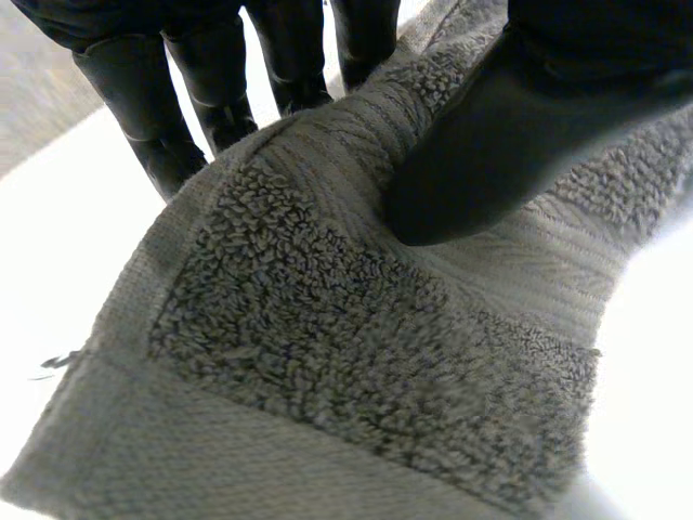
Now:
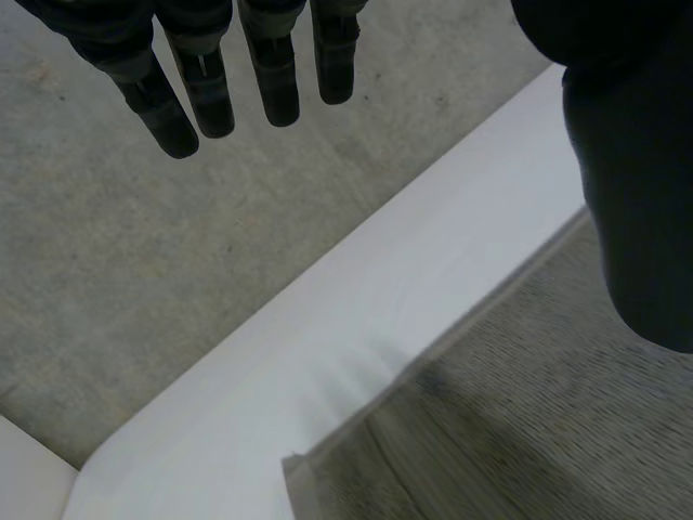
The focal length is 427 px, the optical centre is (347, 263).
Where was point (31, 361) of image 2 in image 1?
out of view
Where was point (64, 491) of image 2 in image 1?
out of view
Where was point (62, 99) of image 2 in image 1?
out of view
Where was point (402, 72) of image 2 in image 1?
out of view
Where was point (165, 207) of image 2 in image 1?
out of view
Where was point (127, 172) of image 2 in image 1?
out of view
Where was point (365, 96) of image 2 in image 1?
out of view
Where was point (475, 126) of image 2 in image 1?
out of view
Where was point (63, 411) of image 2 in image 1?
out of view
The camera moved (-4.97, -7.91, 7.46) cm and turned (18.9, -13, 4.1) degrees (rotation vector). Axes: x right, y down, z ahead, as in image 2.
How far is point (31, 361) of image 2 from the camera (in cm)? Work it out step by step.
In image 1: out of view, so can't triangulate
Estimated depth ≈ 55.1 cm
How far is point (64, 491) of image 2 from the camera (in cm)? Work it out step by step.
In image 1: out of view, so can't triangulate
Estimated depth ≈ 52.2 cm
